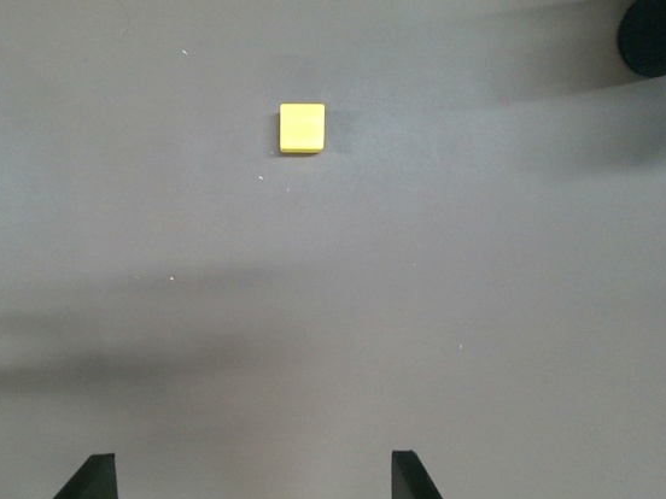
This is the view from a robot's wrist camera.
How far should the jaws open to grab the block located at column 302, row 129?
5.2 centimetres

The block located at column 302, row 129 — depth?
The block located at column 302, row 129 sits about 52.5 centimetres away.

